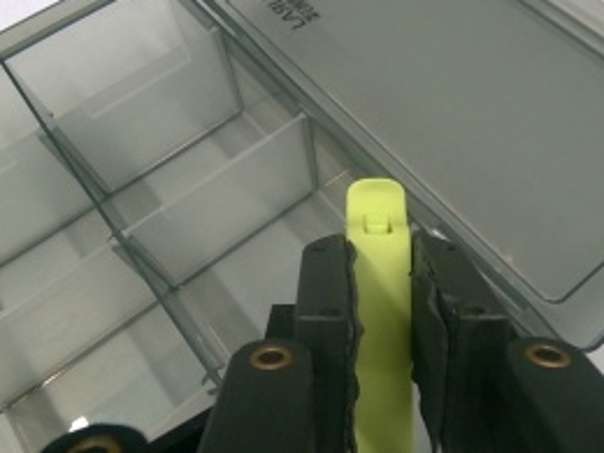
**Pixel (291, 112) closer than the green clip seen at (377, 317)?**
No

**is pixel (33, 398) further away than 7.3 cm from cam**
Yes

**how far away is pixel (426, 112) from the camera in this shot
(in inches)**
Close to 7.5 in.

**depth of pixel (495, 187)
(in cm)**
That's 17.4 cm.

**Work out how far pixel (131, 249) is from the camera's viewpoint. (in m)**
0.140 m.

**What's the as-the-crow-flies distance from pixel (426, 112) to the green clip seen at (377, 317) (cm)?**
It's about 12.4 cm.

